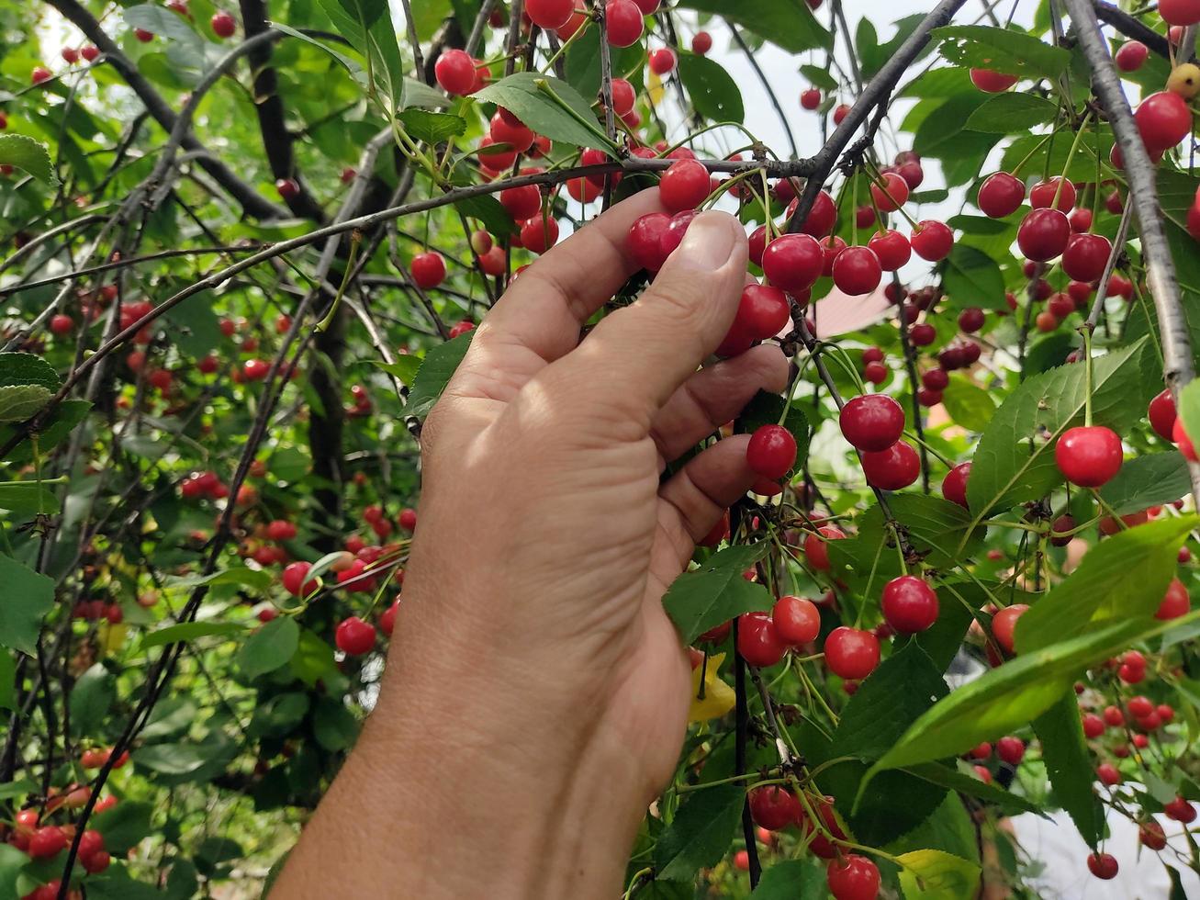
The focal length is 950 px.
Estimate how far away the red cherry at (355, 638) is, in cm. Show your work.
Endpoints: (334, 636), (376, 636)
True size ≈ 2.1 cm
Size in pixels = 376 - 334 = 42 px
Depth = focal length × true size / size in pixels = 950 × 2.1 / 42 = 47.5 cm
